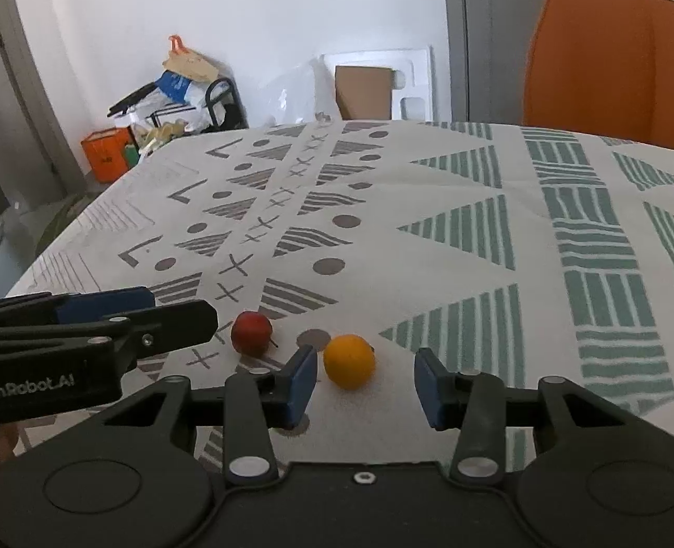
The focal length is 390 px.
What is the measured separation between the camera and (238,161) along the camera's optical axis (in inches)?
14.87

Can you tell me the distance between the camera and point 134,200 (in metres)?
0.373

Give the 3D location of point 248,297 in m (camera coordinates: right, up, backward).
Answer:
(-0.055, -0.015, -0.235)

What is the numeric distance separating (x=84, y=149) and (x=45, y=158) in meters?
0.402

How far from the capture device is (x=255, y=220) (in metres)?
0.290

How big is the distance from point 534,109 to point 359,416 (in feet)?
1.564

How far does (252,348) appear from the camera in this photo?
0.199 m

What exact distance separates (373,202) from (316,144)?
5.04 inches

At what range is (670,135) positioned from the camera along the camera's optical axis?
16.75 inches

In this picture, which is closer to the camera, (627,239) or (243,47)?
(627,239)

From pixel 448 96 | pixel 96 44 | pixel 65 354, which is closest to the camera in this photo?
pixel 65 354

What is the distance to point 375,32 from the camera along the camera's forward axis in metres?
1.331

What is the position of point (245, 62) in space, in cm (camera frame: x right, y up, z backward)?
(-43.7, 96.7, -157.8)

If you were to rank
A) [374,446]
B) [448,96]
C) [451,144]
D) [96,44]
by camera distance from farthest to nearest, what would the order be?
[96,44] > [448,96] > [451,144] > [374,446]

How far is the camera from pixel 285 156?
364 millimetres

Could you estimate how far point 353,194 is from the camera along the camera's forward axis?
291 mm

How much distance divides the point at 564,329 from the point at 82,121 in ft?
9.398

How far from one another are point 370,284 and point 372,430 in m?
0.086

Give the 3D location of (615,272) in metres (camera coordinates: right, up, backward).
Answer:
(0.167, -0.001, -0.191)

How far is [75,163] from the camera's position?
7.219 ft

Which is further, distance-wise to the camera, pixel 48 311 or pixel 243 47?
pixel 243 47

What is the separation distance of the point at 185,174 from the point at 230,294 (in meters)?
0.211

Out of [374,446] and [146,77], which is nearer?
[374,446]
